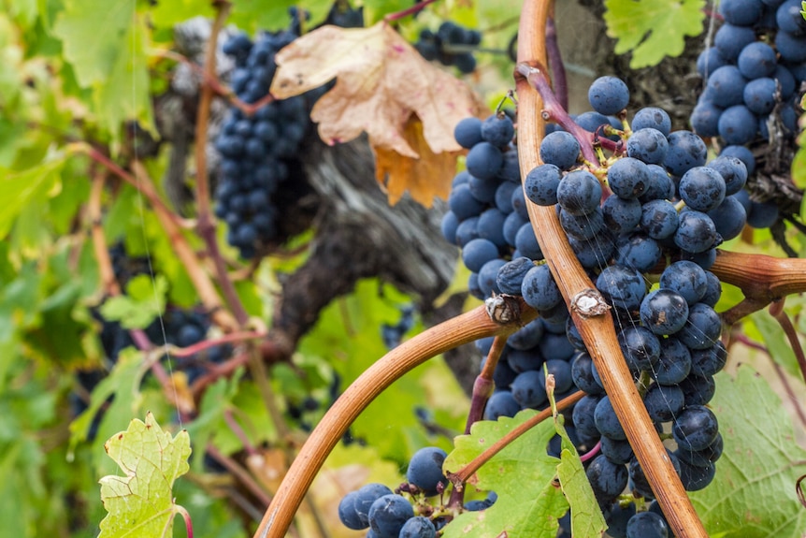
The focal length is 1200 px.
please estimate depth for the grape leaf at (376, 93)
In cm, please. approx. 53.1 cm
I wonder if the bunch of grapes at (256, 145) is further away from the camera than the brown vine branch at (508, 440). yes
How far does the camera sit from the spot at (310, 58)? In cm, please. approx. 52.9 cm
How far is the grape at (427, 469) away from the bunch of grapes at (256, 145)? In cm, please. approx. 41.4 cm
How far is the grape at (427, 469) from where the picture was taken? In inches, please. approx. 15.7 in
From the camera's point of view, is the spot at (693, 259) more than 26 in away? no
